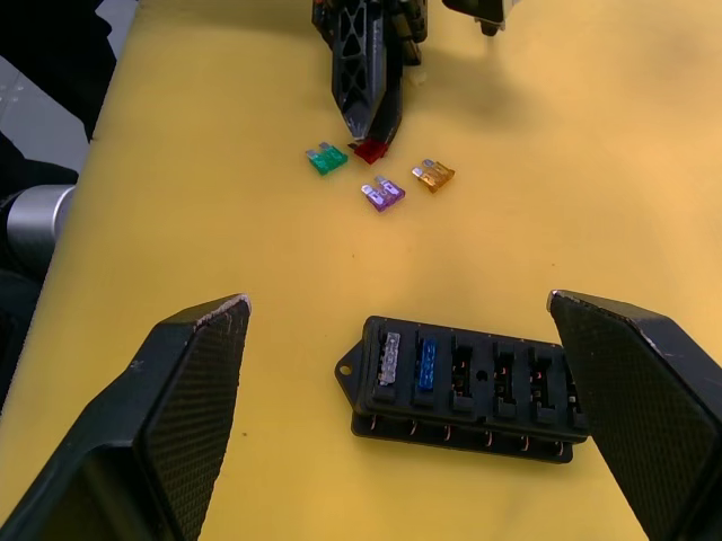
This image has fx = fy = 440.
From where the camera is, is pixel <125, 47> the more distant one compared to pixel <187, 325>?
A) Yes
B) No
A
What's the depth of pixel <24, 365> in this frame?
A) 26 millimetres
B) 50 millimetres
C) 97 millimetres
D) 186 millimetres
D
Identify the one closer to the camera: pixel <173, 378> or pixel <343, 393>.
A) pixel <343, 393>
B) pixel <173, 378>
B
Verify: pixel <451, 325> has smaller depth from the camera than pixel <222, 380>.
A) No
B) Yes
A
